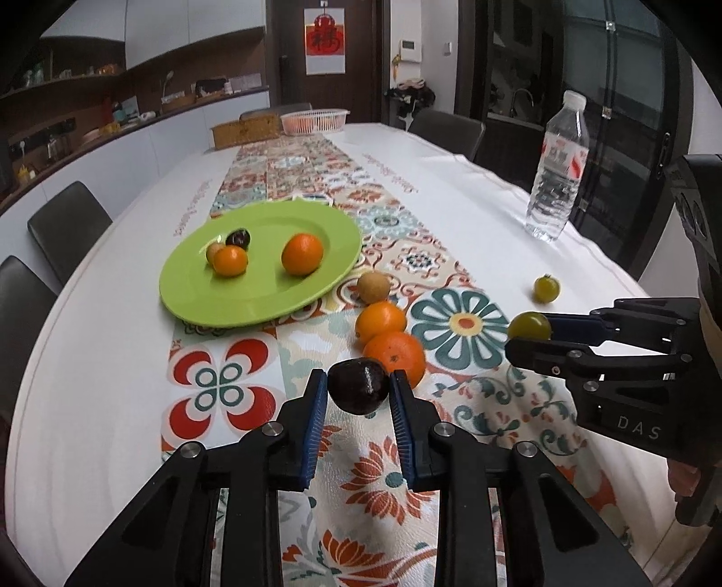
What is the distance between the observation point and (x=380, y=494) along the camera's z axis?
0.129 metres

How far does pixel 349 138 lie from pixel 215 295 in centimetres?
74.8

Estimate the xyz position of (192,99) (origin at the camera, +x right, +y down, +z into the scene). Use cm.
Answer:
(-116.9, -146.3, 127.6)

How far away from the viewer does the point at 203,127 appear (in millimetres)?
1373

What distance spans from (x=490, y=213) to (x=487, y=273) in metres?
0.168

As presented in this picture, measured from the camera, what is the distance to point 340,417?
0.538 ft

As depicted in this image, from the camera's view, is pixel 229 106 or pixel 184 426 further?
pixel 229 106

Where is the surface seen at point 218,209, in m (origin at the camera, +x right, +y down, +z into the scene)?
(-0.229, -0.159, 0.395)

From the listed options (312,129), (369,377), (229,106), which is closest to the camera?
(369,377)

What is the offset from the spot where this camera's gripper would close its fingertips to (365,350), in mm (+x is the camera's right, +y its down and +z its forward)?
(5, -8, 37)

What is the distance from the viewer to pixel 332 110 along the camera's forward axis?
0.940 metres

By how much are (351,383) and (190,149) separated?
2.081 meters

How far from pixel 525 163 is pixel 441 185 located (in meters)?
2.240

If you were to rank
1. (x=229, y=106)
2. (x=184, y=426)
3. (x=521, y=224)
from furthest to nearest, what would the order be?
1. (x=229, y=106)
2. (x=521, y=224)
3. (x=184, y=426)

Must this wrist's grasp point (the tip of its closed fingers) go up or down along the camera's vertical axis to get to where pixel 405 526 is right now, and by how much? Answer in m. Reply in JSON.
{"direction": "down", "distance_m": 0.084}

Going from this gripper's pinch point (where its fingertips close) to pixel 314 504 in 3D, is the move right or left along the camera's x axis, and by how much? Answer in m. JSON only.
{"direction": "left", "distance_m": 0.024}

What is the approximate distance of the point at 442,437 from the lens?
0.230 ft

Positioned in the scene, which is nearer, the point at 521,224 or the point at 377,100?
the point at 521,224

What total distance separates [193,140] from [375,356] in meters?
2.049

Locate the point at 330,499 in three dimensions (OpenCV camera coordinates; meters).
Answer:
(-0.015, 0.106, 0.127)

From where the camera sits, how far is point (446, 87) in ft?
4.880

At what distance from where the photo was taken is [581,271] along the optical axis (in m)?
0.280

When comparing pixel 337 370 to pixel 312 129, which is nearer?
pixel 337 370

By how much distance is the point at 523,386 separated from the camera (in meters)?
0.174

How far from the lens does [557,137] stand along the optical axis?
231 millimetres

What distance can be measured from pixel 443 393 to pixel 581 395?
0.103 meters

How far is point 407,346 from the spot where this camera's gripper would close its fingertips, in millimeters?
47
